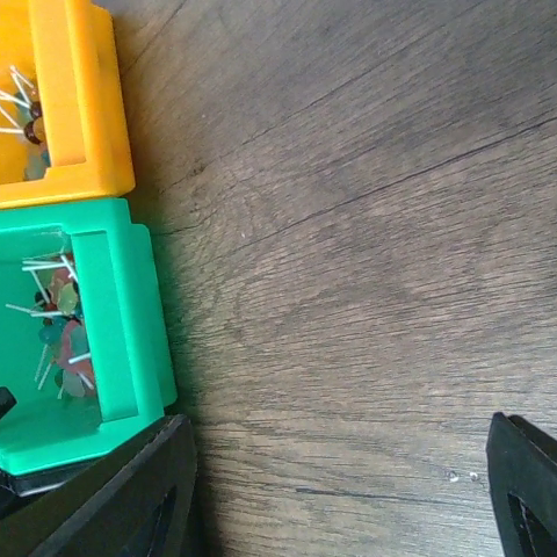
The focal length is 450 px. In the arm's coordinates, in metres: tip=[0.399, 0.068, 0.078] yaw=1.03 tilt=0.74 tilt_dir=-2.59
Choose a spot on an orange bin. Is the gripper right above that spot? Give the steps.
Orange bin: at (58, 41)
Spot straight below the gripper: (466, 367)
Offset right in the picture: about -0.188 m
Offset up in the picture: about 0.132 m
Picture right, in the arm's axes = (cos(yaw), sin(yaw)) = (cos(1.03), sin(1.03)) = (0.515, 0.857)
Picture up, in the arm's axes = (-sin(yaw), cos(yaw)) = (-0.857, 0.515)
Move = offset right * picture right + offset up * picture up = -0.188 * (0.515, 0.857) + 0.132 * (-0.857, 0.515) = (-0.210, -0.093) m
New position = tip + move = (0.399, 0.068) + (-0.210, -0.093) = (0.189, -0.025) m
Distance to move = sqrt((-0.210)^2 + (-0.093)^2) = 0.230 m
Lined up (within 0.02 m)? 0.230 >= 0.02, so no
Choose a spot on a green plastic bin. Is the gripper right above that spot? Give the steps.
Green plastic bin: at (48, 432)
Spot straight below the gripper: (466, 367)
Offset right in the picture: about -0.198 m
Offset up in the picture: about -0.061 m
Picture right, in the arm's axes = (cos(yaw), sin(yaw)) = (cos(1.03), sin(1.03)) = (0.515, 0.857)
Picture up, in the arm's axes = (-sin(yaw), cos(yaw)) = (-0.857, 0.515)
Move = offset right * picture right + offset up * picture up = -0.198 * (0.515, 0.857) + (-0.061) * (-0.857, 0.515) = (-0.050, -0.201) m
New position = tip + move = (0.399, 0.068) + (-0.050, -0.201) = (0.349, -0.133) m
Distance to move = sqrt((-0.050)^2 + (-0.201)^2) = 0.207 m
Lined up (within 0.02 m)? 0.207 >= 0.02, so no
